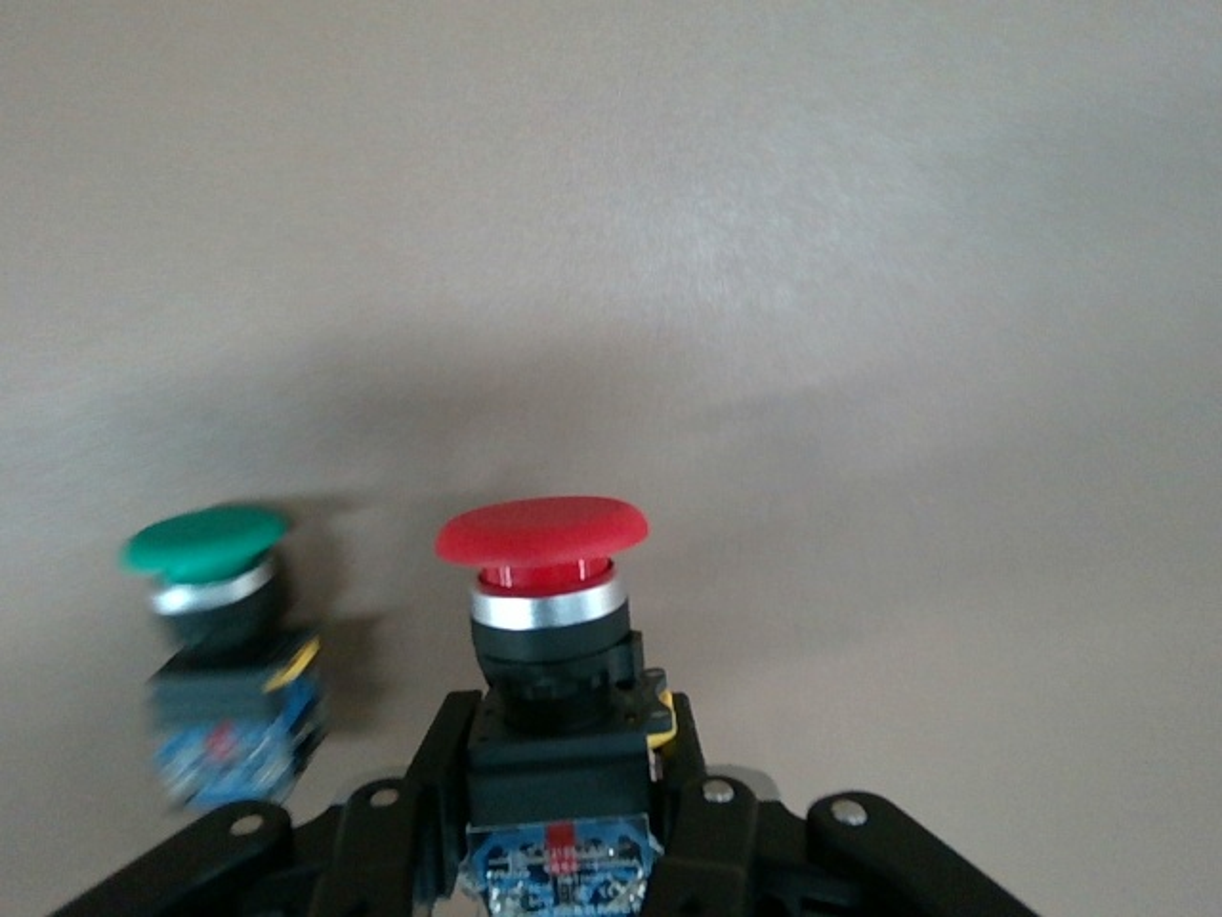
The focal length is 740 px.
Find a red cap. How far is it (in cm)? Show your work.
Position in the image: (543, 530)
Edge pixels: (436, 545), (632, 545)
Size in pixels = 632 − 436 = 196 px
Real size ≈ 3.8 cm
Distance from the camera = focal length × real size ÷ size in pixels = 740 × 3.8 ÷ 196 = 14.3 cm
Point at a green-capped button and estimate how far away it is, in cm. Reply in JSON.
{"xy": [210, 574], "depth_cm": 19.7}
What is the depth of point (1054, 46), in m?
0.197
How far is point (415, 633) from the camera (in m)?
0.226
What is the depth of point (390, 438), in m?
0.214
